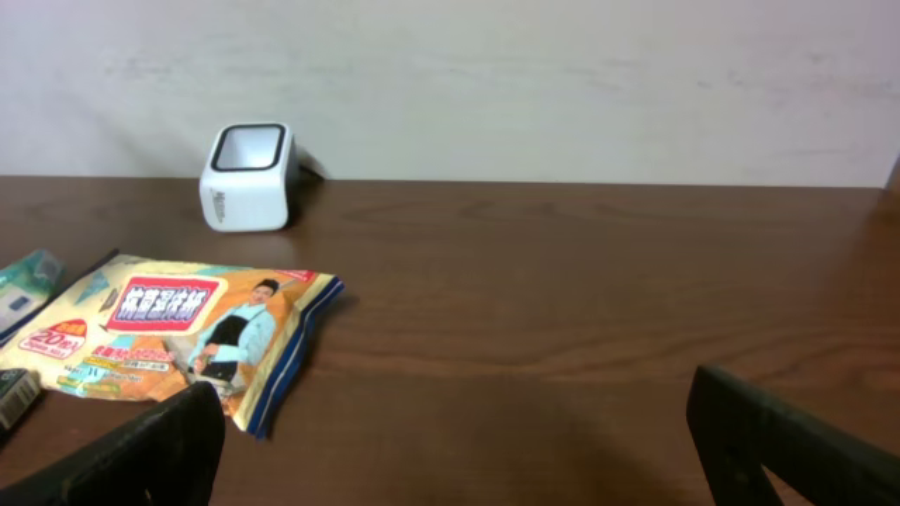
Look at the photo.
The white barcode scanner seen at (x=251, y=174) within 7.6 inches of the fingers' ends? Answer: no
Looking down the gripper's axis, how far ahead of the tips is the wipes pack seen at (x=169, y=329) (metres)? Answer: The along-axis distance from the fingertips to the wipes pack seen at (x=169, y=329) works out to 0.181 metres.
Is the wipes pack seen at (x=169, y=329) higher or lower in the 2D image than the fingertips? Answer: In the 2D image, the wipes pack seen at (x=169, y=329) appears higher than the fingertips.
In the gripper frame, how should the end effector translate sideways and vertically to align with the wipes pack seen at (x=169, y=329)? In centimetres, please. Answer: The sideways and vertical offset from the gripper's axis to the wipes pack seen at (x=169, y=329) is 18.6 centimetres left and 10.2 centimetres down.
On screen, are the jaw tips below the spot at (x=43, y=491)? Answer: No.
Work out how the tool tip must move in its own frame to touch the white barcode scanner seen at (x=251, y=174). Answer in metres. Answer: The fingertips will meet the white barcode scanner seen at (x=251, y=174) after a gripper-frame move of 0.204 metres left, 0.052 metres down and 0.386 metres forward.
